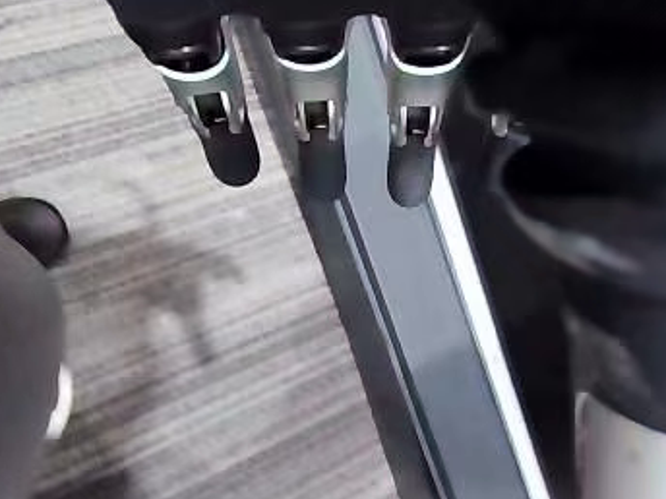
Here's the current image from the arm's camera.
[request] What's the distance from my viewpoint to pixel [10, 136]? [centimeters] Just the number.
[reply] 57.6
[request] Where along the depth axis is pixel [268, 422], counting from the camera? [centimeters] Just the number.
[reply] 63.4
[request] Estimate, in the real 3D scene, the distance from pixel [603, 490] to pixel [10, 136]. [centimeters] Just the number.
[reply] 60.3
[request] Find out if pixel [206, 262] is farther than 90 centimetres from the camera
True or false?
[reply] False.
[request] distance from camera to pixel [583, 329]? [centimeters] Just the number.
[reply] 7.7
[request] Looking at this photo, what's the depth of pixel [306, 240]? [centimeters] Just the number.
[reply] 65.7
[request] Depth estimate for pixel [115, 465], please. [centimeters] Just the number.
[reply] 58.4
